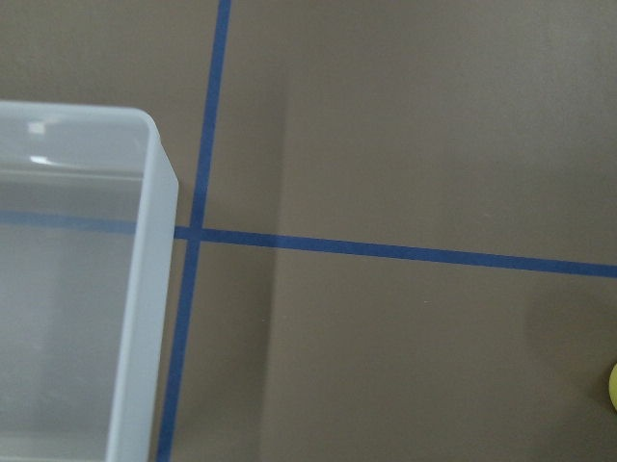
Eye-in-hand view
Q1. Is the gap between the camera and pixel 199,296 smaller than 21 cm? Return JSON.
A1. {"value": false}

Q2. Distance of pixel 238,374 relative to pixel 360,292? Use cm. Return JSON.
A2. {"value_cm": 11.0}

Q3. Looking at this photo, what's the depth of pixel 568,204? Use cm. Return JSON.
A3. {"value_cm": 36.5}

